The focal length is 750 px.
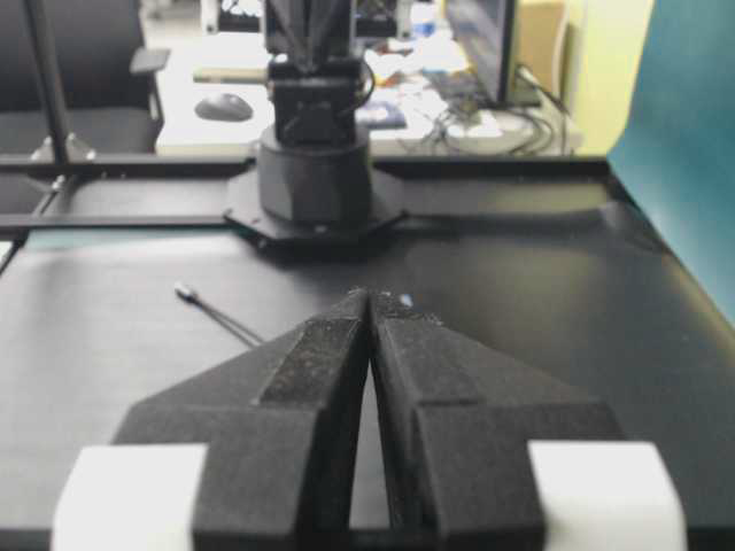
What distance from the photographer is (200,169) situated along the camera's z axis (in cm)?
83.8

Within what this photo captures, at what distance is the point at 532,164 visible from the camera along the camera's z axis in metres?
0.843

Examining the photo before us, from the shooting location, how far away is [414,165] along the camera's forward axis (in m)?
0.835
